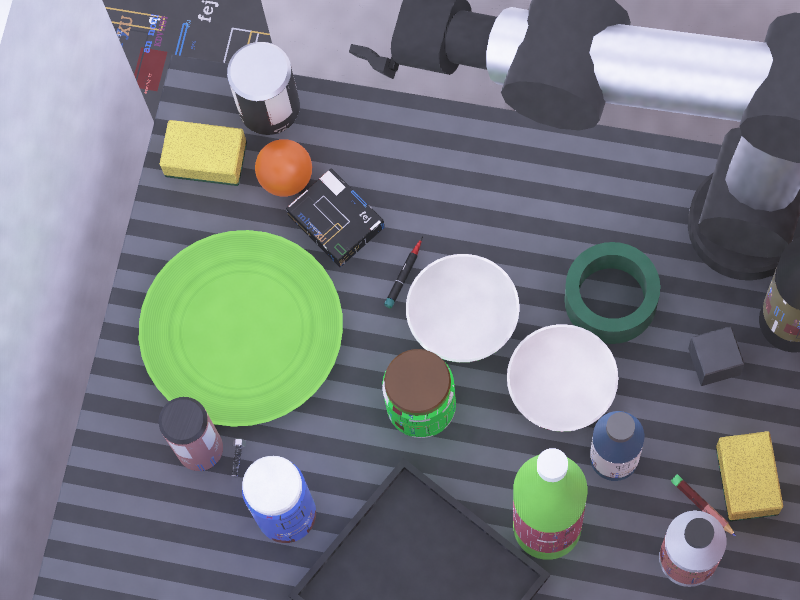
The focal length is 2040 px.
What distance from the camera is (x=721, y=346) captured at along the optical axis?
2280 mm

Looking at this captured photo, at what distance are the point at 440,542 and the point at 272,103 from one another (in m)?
0.54

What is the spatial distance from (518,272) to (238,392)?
35.2 cm

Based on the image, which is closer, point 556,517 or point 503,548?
point 556,517

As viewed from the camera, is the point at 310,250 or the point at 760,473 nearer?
the point at 760,473

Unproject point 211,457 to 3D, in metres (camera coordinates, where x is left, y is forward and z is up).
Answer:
(0.210, 2.280, -0.176)

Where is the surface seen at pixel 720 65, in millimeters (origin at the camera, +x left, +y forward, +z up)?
(-310, 1974, 227)

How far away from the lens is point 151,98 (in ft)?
11.19

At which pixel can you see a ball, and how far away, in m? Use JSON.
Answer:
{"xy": [283, 167], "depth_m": 2.354}

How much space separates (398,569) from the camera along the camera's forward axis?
7.433 feet

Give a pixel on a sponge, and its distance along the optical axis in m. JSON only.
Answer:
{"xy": [203, 152], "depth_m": 2.393}

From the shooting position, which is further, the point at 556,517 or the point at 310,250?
the point at 310,250

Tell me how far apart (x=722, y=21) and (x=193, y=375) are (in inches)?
36.30

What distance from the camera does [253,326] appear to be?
2.36 metres

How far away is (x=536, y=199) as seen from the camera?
2395mm

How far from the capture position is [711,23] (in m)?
2.78

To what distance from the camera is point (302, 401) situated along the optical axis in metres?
2.32

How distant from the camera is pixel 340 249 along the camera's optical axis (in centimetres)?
235.9

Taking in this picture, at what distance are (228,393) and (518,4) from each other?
0.81m
